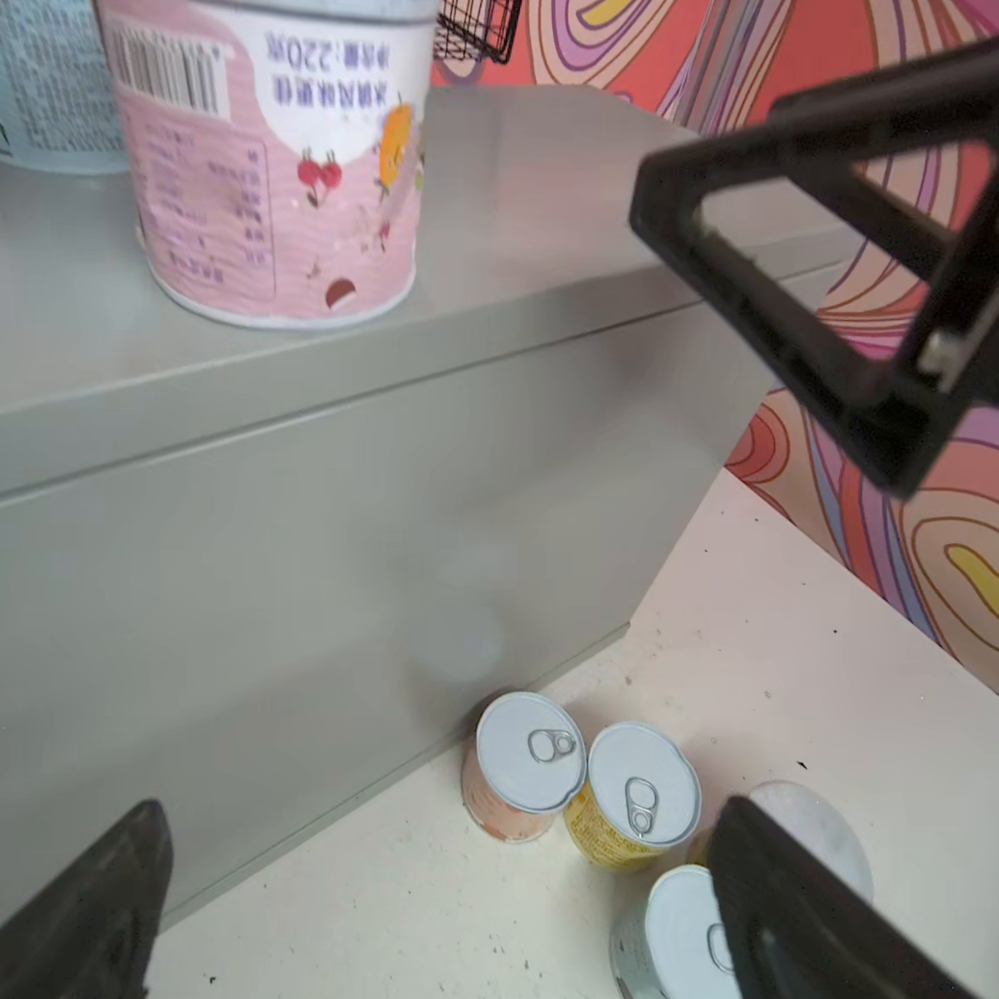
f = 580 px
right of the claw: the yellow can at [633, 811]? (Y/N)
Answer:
Y.
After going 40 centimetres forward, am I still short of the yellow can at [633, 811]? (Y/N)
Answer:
N.
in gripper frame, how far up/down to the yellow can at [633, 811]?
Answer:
Down 23.9 centimetres.
